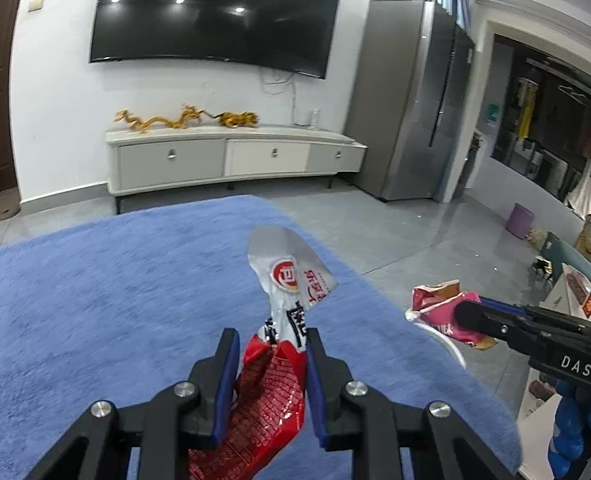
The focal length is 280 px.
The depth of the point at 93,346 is 20 centimetres.
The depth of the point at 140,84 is 119 centimetres.
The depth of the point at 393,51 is 171 centimetres.
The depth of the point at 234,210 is 48 centimetres.
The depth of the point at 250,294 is 31 centimetres.
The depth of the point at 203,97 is 147 centimetres.
